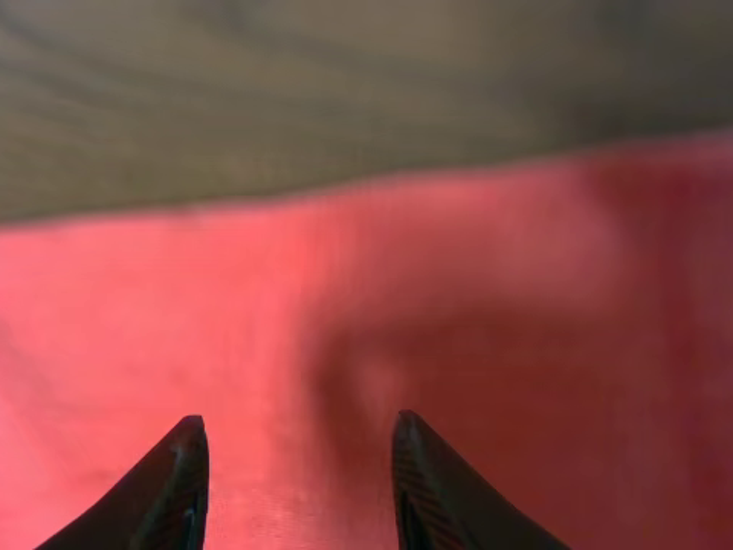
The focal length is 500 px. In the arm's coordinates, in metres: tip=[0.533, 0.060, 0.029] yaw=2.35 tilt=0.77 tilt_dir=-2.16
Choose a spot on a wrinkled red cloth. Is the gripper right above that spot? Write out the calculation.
Wrinkled red cloth: at (539, 300)
Going straight down, the gripper lands at: (322, 450)
Offset right in the picture: about 0.058 m
Offset up in the picture: about 0.037 m
Picture right, in the arm's axes = (cos(yaw), sin(yaw)) = (cos(2.35), sin(2.35)) = (-0.703, 0.711)
Picture up, in the arm's axes = (-sin(yaw), cos(yaw)) = (-0.711, -0.703)
Move = offset right * picture right + offset up * picture up = 0.058 * (-0.703, 0.711) + 0.037 * (-0.711, -0.703) = (-0.067, 0.015) m
Goal = tip + move = (0.533, 0.060) + (-0.067, 0.015) = (0.466, 0.075) m
Distance to move = sqrt((-0.067)^2 + 0.015^2) = 0.069 m
Lined up (within 0.02 m)? 0.069 >= 0.02, so no
